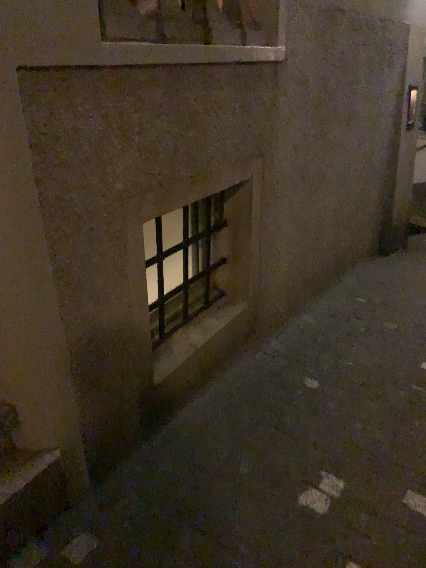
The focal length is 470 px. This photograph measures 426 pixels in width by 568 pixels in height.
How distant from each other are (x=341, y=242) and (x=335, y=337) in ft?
3.69

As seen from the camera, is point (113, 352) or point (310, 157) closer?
point (113, 352)

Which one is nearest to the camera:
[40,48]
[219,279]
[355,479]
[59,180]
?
[40,48]

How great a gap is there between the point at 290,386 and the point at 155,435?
2.67 ft

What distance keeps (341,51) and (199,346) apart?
211 centimetres

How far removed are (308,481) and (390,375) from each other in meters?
1.09

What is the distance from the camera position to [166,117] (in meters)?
1.61

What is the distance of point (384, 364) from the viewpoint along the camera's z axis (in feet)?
9.14

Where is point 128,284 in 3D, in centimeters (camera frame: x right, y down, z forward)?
(-28, 2, 161)

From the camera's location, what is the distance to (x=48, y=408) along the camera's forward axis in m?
1.43

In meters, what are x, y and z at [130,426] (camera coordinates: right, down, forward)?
(-0.31, 0.56, 1.79)

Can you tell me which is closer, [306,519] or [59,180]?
[59,180]

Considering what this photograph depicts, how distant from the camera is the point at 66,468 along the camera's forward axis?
5.10 feet

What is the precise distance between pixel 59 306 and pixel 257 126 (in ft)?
4.32

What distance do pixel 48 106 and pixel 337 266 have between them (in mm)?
3256

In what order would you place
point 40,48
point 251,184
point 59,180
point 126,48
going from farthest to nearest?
point 251,184
point 126,48
point 59,180
point 40,48

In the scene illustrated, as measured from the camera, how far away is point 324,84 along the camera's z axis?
284 cm

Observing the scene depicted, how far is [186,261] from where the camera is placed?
217 centimetres

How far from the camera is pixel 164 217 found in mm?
1978

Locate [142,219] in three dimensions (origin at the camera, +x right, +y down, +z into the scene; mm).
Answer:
(-236, -196, 1588)

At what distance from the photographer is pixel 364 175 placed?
13.7ft

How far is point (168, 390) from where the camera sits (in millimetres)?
2061
